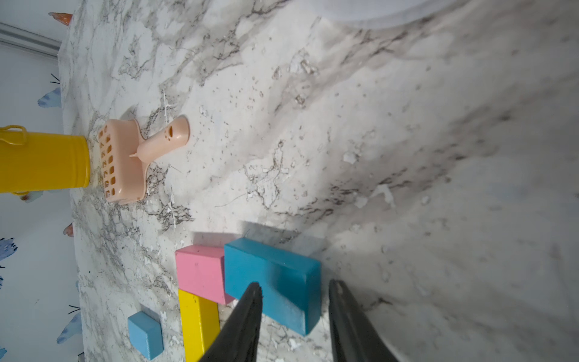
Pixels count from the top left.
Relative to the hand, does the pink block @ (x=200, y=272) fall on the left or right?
left
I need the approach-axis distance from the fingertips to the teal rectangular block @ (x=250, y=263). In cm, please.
1.8
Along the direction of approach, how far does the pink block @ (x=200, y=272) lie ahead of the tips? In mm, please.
37
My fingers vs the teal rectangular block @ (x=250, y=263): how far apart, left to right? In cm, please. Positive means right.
-2.3
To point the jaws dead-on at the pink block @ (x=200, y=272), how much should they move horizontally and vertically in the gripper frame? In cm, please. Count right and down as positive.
(-6.4, 3.0)
